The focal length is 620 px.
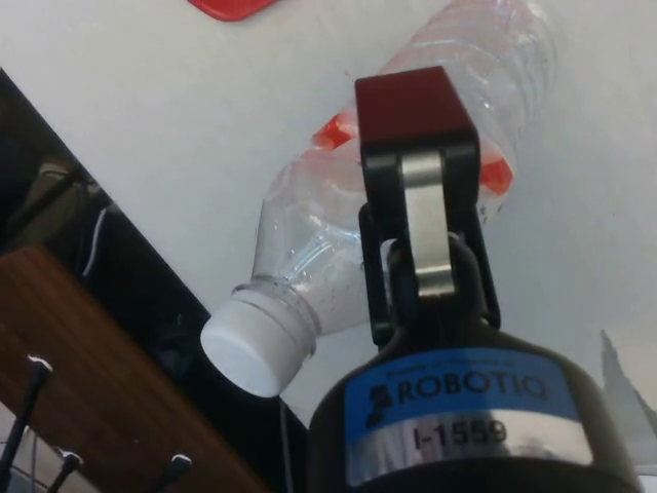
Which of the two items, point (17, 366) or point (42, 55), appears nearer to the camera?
point (42, 55)

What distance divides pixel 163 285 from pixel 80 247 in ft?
0.789

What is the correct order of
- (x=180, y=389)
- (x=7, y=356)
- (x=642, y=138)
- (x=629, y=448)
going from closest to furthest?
(x=642, y=138), (x=629, y=448), (x=180, y=389), (x=7, y=356)

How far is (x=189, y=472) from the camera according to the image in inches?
39.34

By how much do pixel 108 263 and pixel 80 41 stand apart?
2.932 feet

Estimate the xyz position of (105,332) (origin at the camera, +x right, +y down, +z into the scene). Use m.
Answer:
(-0.297, 0.098, 0.828)

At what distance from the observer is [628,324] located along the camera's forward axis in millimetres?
520

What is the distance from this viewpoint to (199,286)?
2.166ft

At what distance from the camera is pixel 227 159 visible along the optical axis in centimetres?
54.1

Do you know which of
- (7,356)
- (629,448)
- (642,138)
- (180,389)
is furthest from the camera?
(7,356)

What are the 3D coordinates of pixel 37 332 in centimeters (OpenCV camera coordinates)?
(-41.0, 10.4, 88.1)

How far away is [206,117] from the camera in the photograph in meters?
0.520

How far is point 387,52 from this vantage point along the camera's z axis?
1.441 feet

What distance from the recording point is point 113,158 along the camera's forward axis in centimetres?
58.2

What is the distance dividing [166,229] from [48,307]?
315 millimetres

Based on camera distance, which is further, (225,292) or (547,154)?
(225,292)

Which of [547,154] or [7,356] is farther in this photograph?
[7,356]

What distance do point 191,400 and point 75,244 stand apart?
51.4cm

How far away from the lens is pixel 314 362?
679mm

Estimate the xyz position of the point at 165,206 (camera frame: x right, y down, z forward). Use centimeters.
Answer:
(-15.8, -4.9, 60.1)

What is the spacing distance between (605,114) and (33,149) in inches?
62.63

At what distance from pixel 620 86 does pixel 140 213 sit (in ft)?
1.426

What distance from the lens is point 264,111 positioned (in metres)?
0.499
